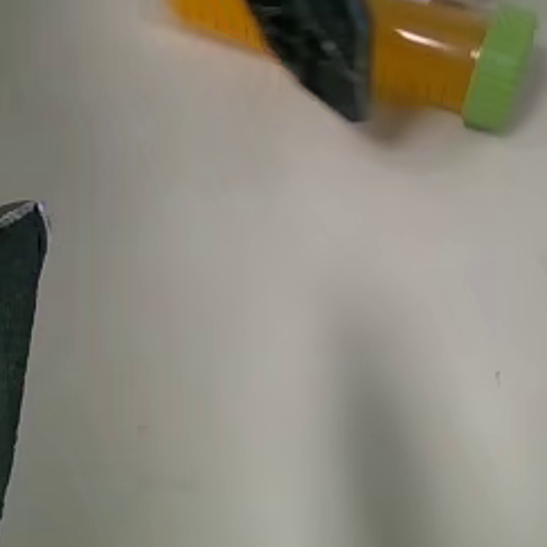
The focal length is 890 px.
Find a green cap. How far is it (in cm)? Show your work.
Pixel: (509, 39)
Opposite edges: (480, 130), (519, 7)
Span in pixels = √((519 − 480)² + (130 − 7)²) = 129 px
True span ≈ 3.3 cm
Depth = focal length × true span / span in pixels = 890 × 3.3 / 129 = 22.8 cm
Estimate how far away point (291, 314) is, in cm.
20.0
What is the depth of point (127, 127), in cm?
23.1
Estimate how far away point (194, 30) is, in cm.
25.5
